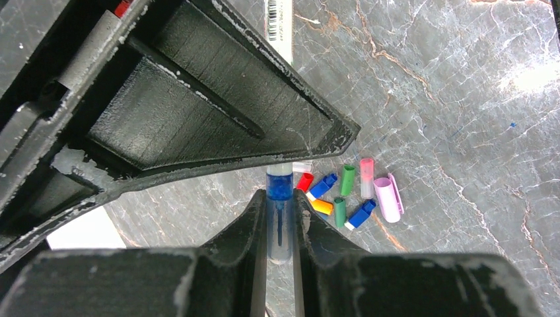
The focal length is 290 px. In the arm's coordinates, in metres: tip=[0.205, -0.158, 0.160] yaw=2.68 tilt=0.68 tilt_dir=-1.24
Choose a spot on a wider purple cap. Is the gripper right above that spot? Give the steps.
Wider purple cap: pixel (386, 198)
Where the gripper would land: (360, 121)
Error right in the picture ≈ 0.036 m
Error up in the picture ≈ -0.063 m
Picture right, in the arm's axes = (cos(yaw), sin(yaw)) = (cos(2.68), sin(2.68)) = (-0.895, 0.445)
Picture up, in the arm's axes = (-sin(yaw), cos(yaw)) = (-0.445, -0.895)
Move = error right × picture right + error up × picture up = 0.036 × (-0.895, 0.445) + (-0.063) × (-0.445, -0.895) = (-0.004, 0.072) m
New position = tip + move = (0.205, -0.158) + (-0.004, 0.072) = (0.201, -0.086) m
Length of the move = √((-0.004)² + 0.072²) = 0.072 m
Lined up (within 0.02 m)? 0.072 ≥ 0.02, so no
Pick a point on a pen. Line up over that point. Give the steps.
Pen: pixel (280, 217)
Where the gripper would land: (360, 121)
Error right in the picture ≈ 0.014 m (as if seen from straight overhead; perspective puts the point's pixel left of the landing spot)
Error up in the picture ≈ 0.006 m (as if seen from straight overhead; perspective puts the point's pixel below the landing spot)
Picture right, in the arm's axes = (cos(yaw), sin(yaw)) = (cos(2.68), sin(2.68)) = (-0.895, 0.445)
Picture up, in the arm's axes = (-sin(yaw), cos(yaw)) = (-0.445, -0.895)
Move = error right × picture right + error up × picture up = 0.014 × (-0.895, 0.445) + 0.006 × (-0.445, -0.895) = (-0.015, 0.001) m
New position = tip + move = (0.205, -0.158) + (-0.015, 0.001) = (0.190, -0.157) m
Length of the move = √((-0.015)² + 0.001²) = 0.015 m
Lined up before moving (within 0.02 m)? 0.015 < 0.02, so yes
